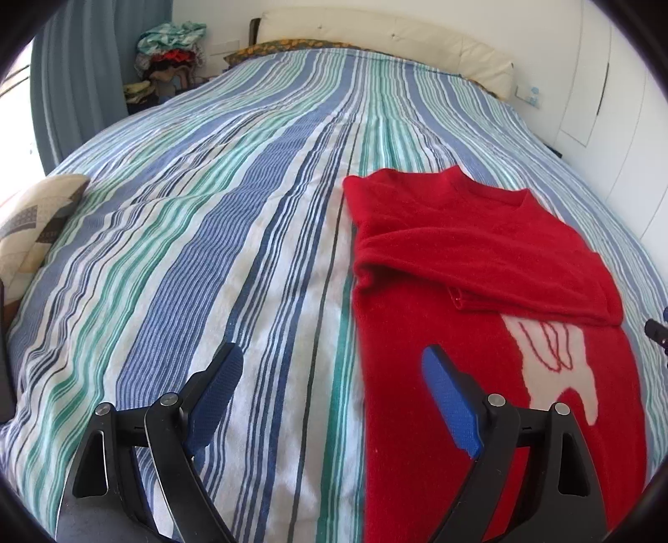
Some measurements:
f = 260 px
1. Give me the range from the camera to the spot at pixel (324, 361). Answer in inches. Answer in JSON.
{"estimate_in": 5.6}
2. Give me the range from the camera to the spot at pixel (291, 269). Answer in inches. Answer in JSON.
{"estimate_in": 7.4}
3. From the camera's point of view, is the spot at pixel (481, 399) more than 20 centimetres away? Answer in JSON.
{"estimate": false}
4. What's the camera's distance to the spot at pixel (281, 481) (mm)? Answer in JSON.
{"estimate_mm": 99}
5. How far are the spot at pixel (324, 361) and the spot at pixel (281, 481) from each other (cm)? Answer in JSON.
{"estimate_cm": 7.4}
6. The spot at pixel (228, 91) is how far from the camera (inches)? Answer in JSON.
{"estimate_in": 29.0}
